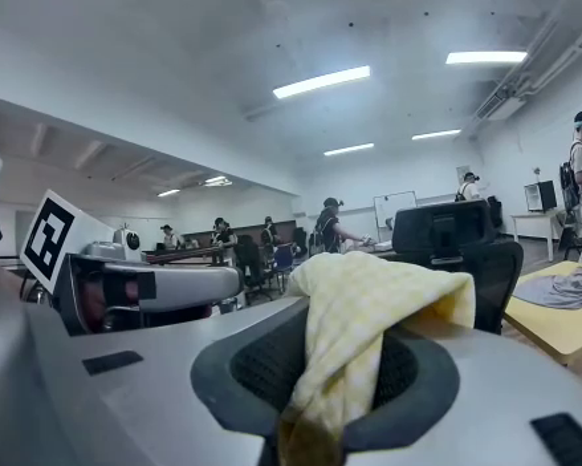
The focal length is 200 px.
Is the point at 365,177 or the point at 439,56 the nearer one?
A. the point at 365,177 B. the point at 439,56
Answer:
B
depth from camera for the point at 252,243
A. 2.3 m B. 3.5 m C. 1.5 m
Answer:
B
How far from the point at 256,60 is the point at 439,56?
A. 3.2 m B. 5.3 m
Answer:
A
